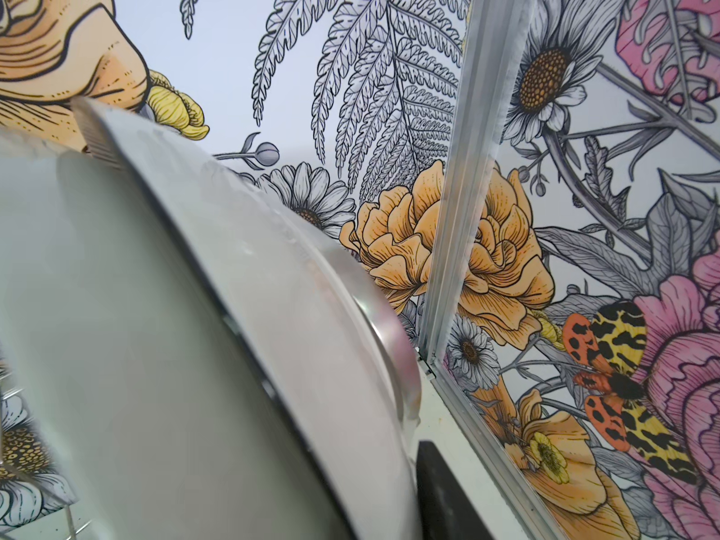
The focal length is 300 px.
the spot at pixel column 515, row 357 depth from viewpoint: 403 millimeters.
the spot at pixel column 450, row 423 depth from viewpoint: 471 millimeters.
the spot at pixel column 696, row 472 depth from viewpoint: 240 millimeters.
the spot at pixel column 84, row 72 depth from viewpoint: 210 millimeters.
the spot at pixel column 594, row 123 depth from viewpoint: 250 millimeters.
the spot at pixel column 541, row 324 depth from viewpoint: 350 millimeters.
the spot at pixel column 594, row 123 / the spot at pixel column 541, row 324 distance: 200 millimeters.
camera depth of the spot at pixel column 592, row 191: 263 millimeters.
